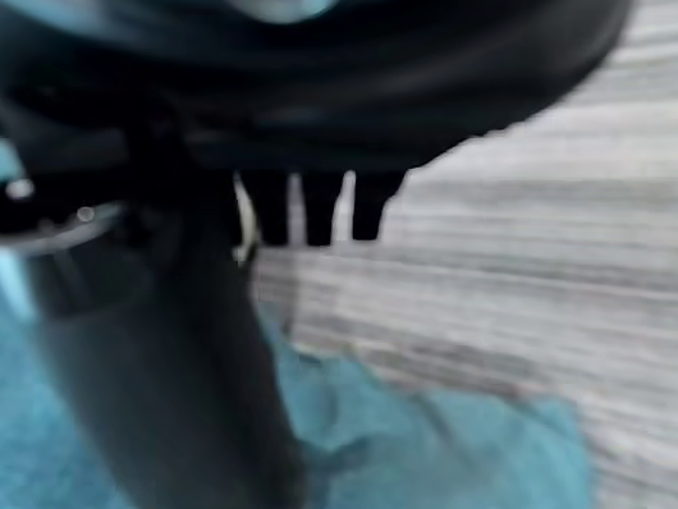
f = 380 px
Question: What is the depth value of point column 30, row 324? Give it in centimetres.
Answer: 5.7 cm

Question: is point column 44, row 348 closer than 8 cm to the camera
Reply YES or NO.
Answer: YES

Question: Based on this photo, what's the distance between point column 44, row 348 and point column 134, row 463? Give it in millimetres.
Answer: 31 mm

